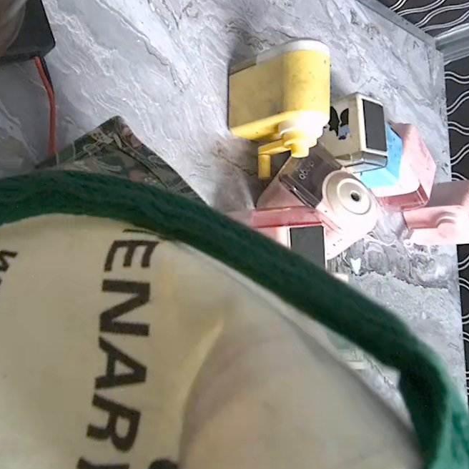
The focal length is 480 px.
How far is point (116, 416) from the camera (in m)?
0.113
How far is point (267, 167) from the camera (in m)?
0.441
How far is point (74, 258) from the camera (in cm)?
13.5
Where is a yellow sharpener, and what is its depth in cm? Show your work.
Position in the image: (279, 82)
Opposite edges: (229, 109), (329, 109)
Size in the image = 329 - 229 = 100 px
Actual size ~ 8.6 cm
Depth = focal length * actual size / size in the image = 480 * 8.6 / 100 = 41.3 cm
